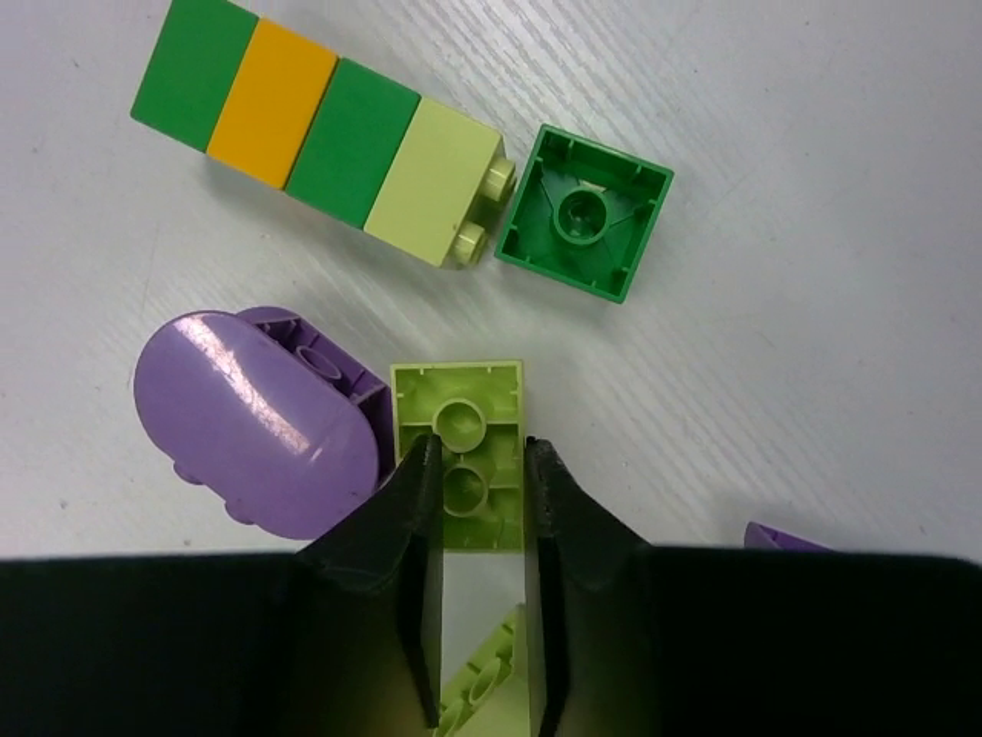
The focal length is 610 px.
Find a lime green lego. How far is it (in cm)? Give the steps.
Location: (468, 403)
Endpoints: (456, 364), (462, 549)
Apparent size = sqrt((462 - 456)^2 + (549 - 364)^2) = 185 px
True size: about 4.3 cm
Distance from the camera = focal length * true size / apparent size = 610 * 4.3 / 185 = 14.2 cm
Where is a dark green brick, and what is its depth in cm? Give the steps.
Location: (206, 34)
Endpoints: (154, 51), (230, 82)
Apparent size = sqrt((230 - 154)^2 + (82 - 51)^2) = 82 px
True size: about 1.8 cm
Distance from the camera = focal length * true size / apparent size = 610 * 1.8 / 82 = 13.4 cm
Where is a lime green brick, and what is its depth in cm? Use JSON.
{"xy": [485, 699], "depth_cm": 14.5}
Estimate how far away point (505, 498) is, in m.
0.140
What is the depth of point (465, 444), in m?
0.137
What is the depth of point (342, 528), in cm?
9.0
